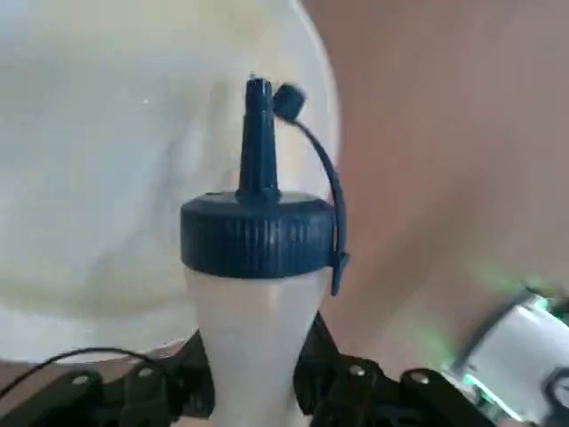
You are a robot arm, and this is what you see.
Input: What depth would a depth sensor at the camera report for the spot at pixel (108, 58) in inches? A rough figure will do.
Output: 5
Input: Estimate the camera's range to the spot at pixel (349, 22). [inches] A rough figure will do.
Output: 7
Input: Not the pixel distance, the real one: how far is the spot at pixel (516, 228) from the spot at pixel (101, 109) in inches? A rough figure will do.
Output: 17
Input: Distance between the spot at pixel (349, 22) and the spot at pixel (108, 58) please
[inches] A rough figure will do.
Output: 4
